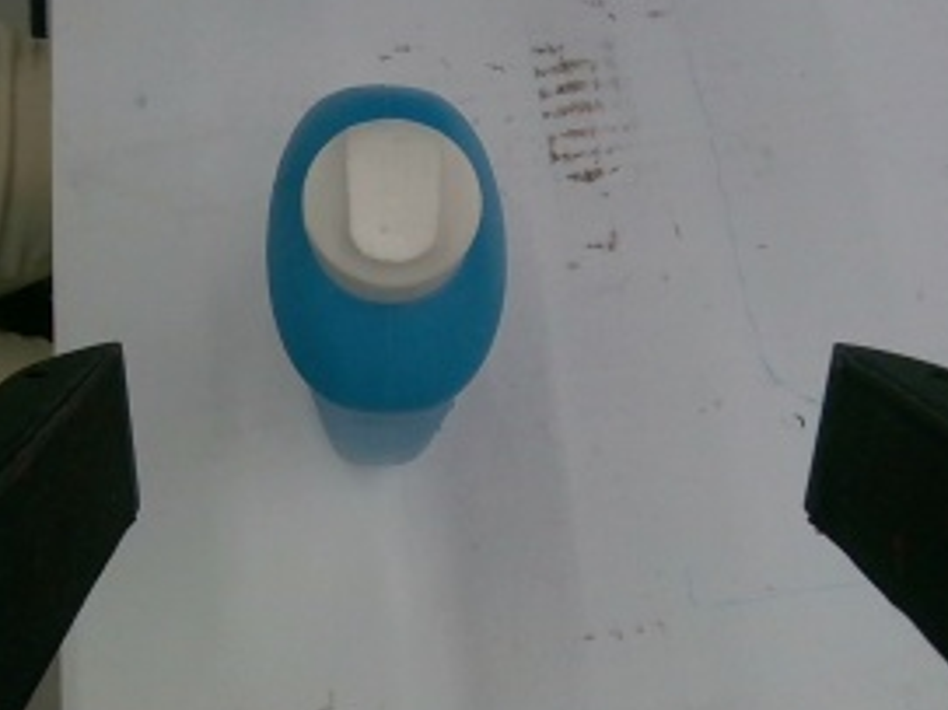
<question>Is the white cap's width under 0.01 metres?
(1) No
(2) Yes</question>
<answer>1</answer>
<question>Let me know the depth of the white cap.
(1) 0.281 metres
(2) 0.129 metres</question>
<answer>2</answer>
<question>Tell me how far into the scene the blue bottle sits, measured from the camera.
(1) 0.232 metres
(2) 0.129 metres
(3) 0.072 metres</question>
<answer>2</answer>
